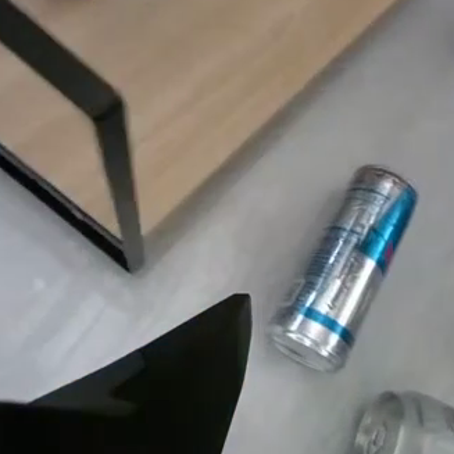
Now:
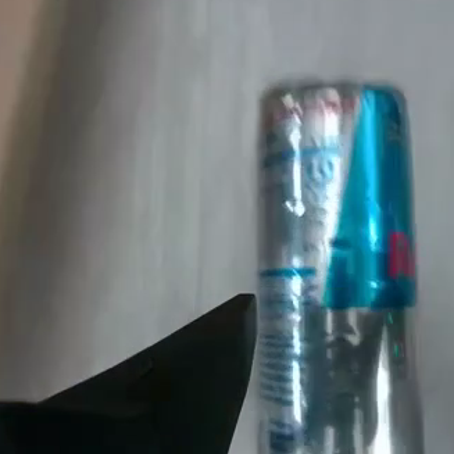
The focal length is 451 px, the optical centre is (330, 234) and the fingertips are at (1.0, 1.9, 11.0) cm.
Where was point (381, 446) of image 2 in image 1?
[346, 311]
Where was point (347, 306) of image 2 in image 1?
[365, 253]
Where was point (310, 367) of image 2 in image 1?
[336, 264]
